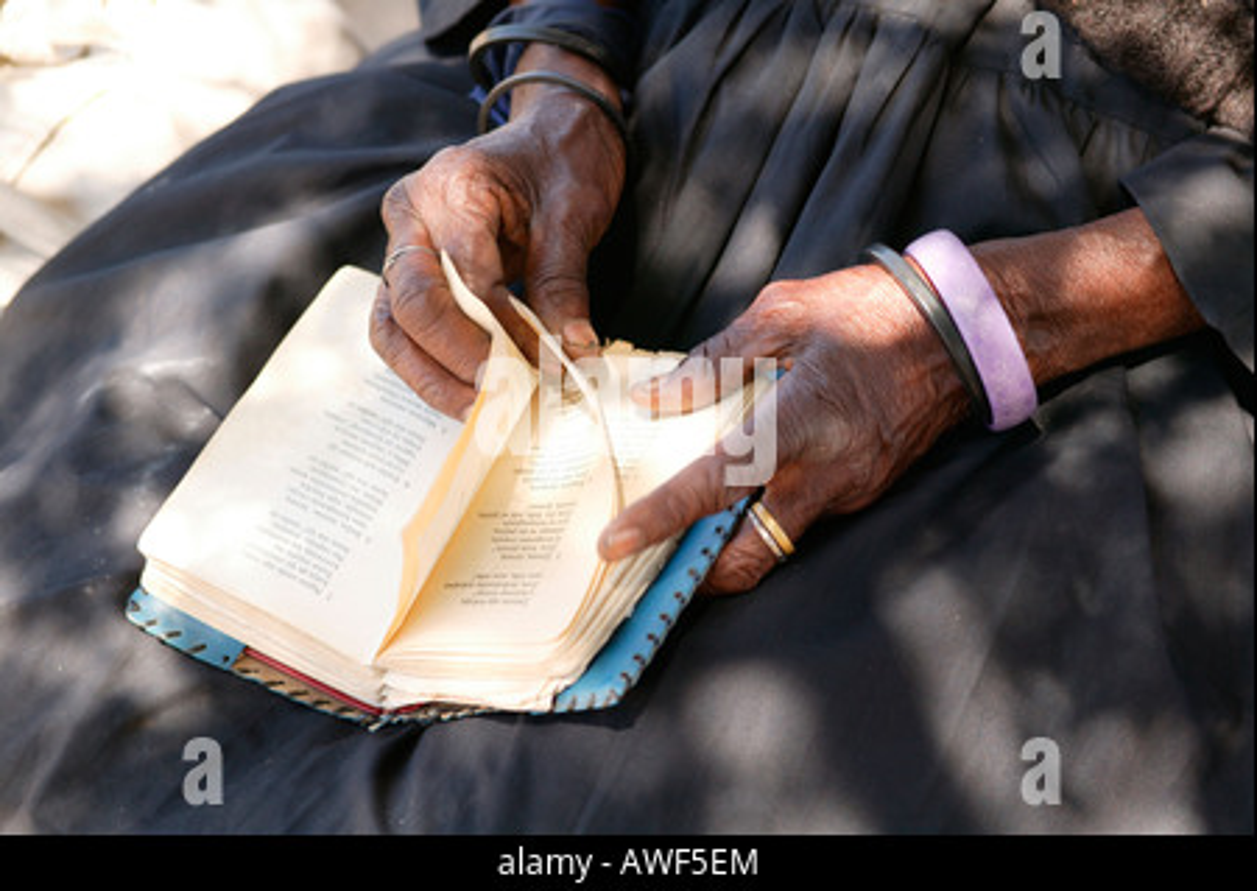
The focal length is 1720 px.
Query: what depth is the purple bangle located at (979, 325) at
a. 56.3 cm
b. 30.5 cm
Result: a. 56.3 cm
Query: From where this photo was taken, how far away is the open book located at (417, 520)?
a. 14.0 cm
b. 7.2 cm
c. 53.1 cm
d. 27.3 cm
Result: c. 53.1 cm
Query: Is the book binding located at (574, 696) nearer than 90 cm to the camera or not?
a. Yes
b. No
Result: a. Yes
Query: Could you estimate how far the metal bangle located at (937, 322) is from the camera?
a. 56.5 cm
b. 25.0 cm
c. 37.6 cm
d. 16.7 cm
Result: a. 56.5 cm
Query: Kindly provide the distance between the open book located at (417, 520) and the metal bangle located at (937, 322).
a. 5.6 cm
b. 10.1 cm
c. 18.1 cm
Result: c. 18.1 cm
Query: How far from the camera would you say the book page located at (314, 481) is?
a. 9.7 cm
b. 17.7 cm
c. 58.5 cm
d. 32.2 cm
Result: c. 58.5 cm
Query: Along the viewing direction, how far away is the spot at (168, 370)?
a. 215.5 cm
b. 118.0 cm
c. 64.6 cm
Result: c. 64.6 cm
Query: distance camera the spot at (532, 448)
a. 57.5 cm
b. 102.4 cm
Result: a. 57.5 cm
